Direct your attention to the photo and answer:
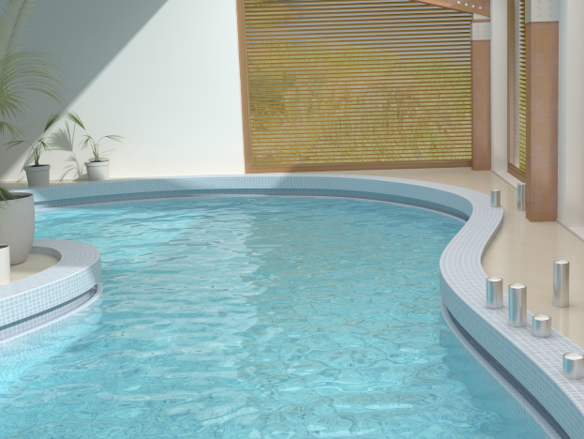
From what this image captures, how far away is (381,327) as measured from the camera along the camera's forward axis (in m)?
6.46

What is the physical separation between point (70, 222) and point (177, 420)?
301 inches

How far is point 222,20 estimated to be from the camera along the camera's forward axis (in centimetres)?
1432

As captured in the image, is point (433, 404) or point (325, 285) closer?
point (433, 404)

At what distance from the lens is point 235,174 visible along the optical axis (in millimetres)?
14757

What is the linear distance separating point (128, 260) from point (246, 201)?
168 inches

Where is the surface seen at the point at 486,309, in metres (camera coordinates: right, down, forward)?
(1.33, 0.61, 5.64)

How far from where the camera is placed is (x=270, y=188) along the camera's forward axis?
13830 millimetres

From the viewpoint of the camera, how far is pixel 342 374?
550 cm

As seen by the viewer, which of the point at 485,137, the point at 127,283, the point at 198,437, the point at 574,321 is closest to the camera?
the point at 198,437

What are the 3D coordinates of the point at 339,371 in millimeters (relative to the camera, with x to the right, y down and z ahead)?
(321, 1017, 5559)

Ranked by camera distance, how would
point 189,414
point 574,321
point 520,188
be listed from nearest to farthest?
1. point 189,414
2. point 574,321
3. point 520,188

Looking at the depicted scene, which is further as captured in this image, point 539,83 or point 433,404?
point 539,83

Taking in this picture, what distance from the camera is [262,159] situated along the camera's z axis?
25.0m

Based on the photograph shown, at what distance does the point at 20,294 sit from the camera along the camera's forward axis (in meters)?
6.71

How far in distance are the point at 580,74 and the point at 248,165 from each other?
7.45 meters

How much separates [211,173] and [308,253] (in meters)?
5.87

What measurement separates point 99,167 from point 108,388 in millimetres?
9289

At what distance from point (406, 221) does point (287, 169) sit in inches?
168

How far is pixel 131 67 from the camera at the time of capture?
14592 millimetres

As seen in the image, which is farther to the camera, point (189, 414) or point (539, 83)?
point (539, 83)

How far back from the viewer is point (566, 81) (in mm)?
8507

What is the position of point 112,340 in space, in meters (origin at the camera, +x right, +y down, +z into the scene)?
(-1.37, 0.93, 6.49)
